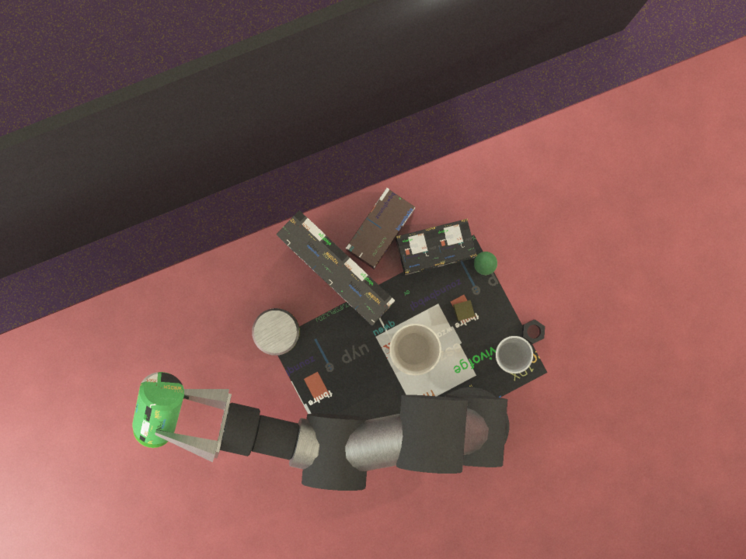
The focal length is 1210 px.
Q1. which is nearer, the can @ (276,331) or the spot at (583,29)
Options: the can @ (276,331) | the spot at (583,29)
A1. the can @ (276,331)

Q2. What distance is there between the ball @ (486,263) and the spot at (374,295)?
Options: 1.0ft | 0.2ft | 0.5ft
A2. 1.0ft

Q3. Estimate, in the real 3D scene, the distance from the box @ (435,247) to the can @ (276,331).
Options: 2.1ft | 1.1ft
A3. 1.1ft

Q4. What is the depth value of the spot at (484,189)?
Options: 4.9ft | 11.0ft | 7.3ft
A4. 7.3ft

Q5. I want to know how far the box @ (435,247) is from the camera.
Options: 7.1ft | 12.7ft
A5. 7.1ft

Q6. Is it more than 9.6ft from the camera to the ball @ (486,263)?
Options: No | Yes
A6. No

